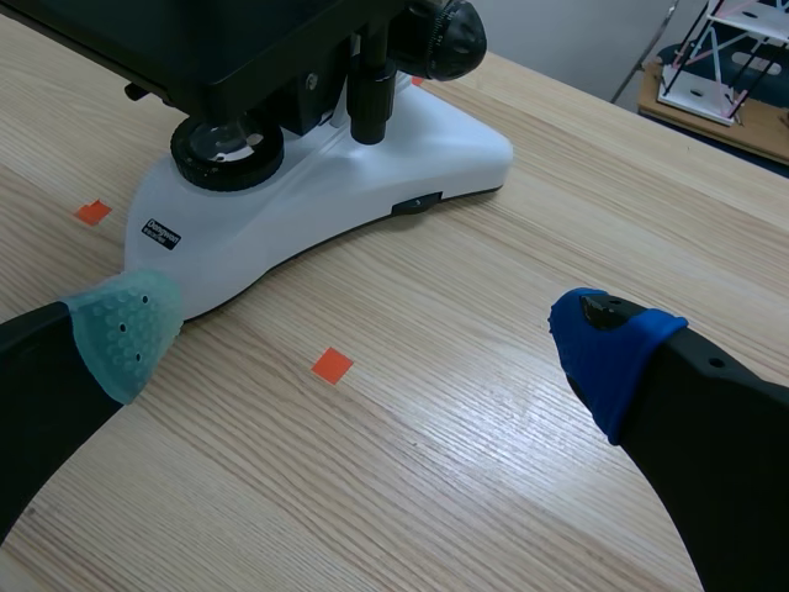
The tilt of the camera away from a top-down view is 32°.
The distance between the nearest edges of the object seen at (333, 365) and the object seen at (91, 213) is 19.7 cm.
